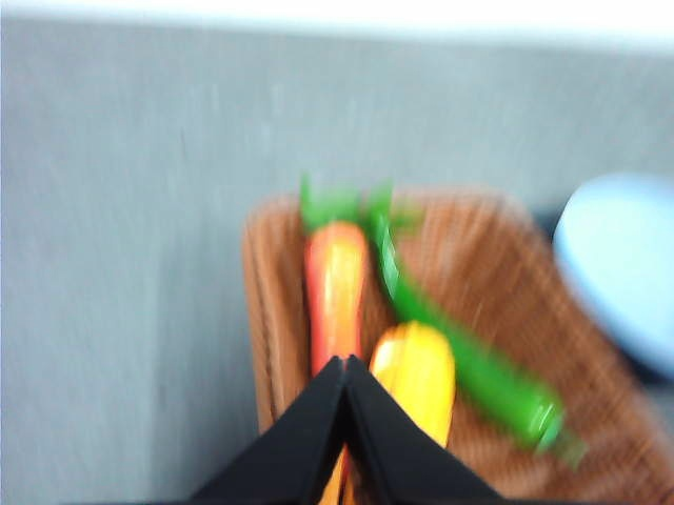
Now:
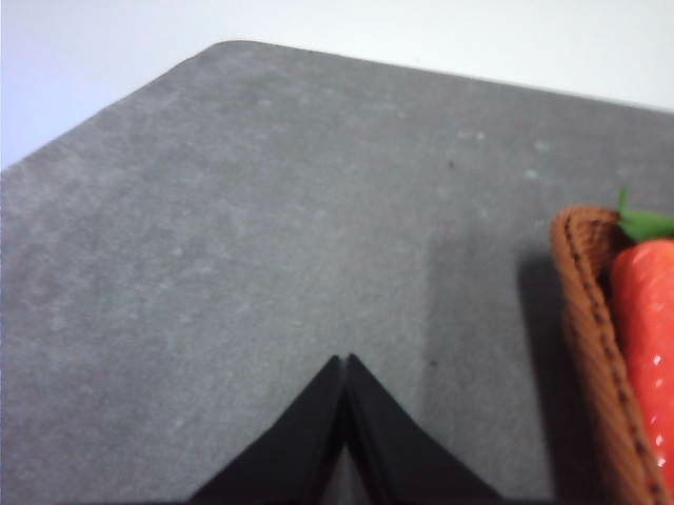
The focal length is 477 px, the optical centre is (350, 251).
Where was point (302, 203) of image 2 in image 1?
[7, 238]
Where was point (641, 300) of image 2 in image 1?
[319, 289]
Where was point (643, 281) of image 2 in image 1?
[319, 271]
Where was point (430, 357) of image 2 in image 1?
[159, 382]
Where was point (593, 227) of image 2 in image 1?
[286, 219]
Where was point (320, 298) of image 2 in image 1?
[37, 355]
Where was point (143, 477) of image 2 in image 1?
out of view
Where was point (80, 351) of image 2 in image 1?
out of view
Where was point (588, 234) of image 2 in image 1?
[282, 226]
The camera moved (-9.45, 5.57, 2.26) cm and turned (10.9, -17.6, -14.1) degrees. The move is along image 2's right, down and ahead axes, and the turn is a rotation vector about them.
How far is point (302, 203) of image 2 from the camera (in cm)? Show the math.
Same point in image 1: (7, 238)
Lens distortion: small
Corrected for the turn = (7, 238) rotated by (-10.9, 17.6, 14.1) degrees = (194, 269)
Shift in x = 194 − 302 = -108 px
Pixels from centre = 194 − 350 = -156 px
Depth = (focal length × move right − pixels from centre × move ahead) / shift = (477 × (-9.45) − (-156) × 2.26) / (-108) = (-4507.65 − (-352.56)) / (-108) = -4155.09 / (-108) = 38.5 cm
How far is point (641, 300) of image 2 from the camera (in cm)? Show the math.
Same point in image 1: (319, 289)
Lens distortion: small
Corrected for the turn = (319, 289) rotated by (-10.9, 17.6, 14.1) degrees = (448, 394)
Shift in x = 448 − 641 = -193 px
Pixels from centre = 448 − 350 = 98 px
Depth = (focal length × move right − pixels from centre × move ahead) / shift = (477 × (-9.45) − 98 × 2.26) / (-193) = (-4507.65 − 221.48) / (-193) = -4729.13 / (-193) = 24.5 cm
